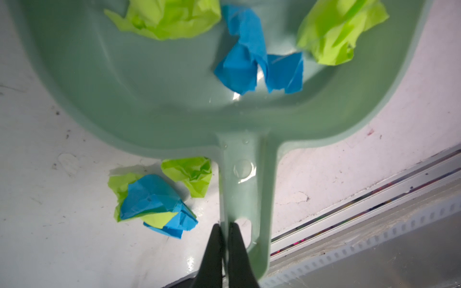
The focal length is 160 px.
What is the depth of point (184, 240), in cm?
16.5
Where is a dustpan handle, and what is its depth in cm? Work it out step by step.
Pixel: (248, 161)
Endpoints: (220, 206), (272, 205)
Apparent size = sqrt((272 - 220)^2 + (206 - 205)^2) = 52 px
Actual size: about 2.7 cm
Distance = focal length * actual size / apparent size = 160 * 2.7 / 52 = 8.3 cm
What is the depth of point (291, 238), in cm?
19.5
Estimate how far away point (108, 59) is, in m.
0.075
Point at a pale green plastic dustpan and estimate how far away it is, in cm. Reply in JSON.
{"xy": [140, 89], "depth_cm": 8.5}
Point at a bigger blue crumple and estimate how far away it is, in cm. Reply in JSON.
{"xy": [236, 71], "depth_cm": 7.6}
